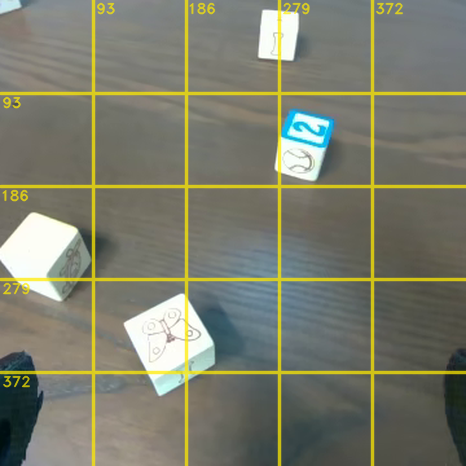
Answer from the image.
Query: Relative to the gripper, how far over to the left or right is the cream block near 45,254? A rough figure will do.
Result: 9 cm left
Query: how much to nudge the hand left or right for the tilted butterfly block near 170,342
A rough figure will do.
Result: 3 cm left
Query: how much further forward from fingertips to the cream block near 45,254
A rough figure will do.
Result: 11 cm
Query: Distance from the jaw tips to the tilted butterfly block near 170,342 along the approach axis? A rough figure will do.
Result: 7 cm
